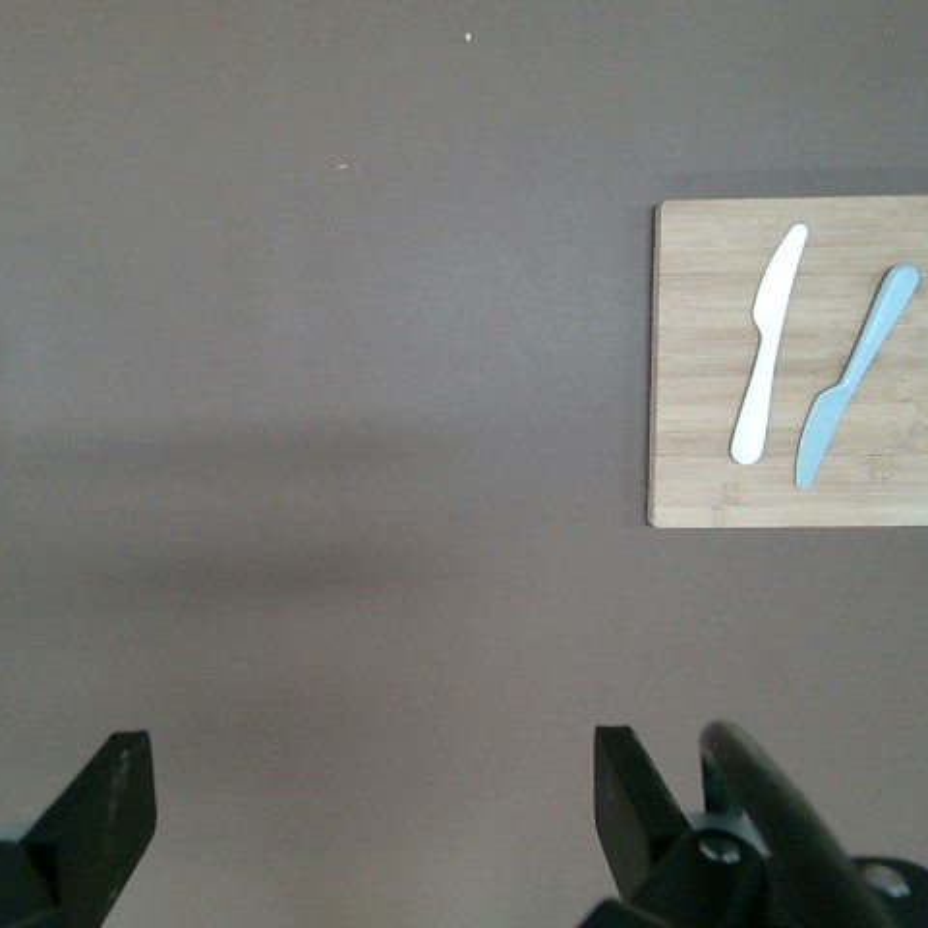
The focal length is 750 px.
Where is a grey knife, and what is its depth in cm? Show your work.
Position in the image: (901, 281)
Opposite edges: (797, 471), (908, 265)
Apparent size = sqrt((908 - 797)^2 + (471 - 265)^2) = 234 px
Physical size ≈ 16.3 cm
Depth = focal length * physical size / apparent size = 750 * 16.3 / 234 = 52.2 cm
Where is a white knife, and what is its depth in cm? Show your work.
Position in the image: (772, 300)
Opposite edges: (741, 463), (788, 230)
Apparent size = sqrt((788 - 741)^2 + (463 - 230)^2) = 238 px
Physical size ≈ 16.9 cm
Depth = focal length * physical size / apparent size = 750 * 16.9 / 238 = 53.3 cm
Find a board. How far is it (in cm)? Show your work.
Position in the image: (913, 459)
Opposite edges: (841, 198), (841, 524)
Apparent size = 524 - 198 = 326 px
Physical size ≈ 23.6 cm
Depth = focal length * physical size / apparent size = 750 * 23.6 / 326 = 54.3 cm
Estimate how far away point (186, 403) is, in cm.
57.1
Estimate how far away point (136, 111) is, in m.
0.543
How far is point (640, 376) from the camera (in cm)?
55.9
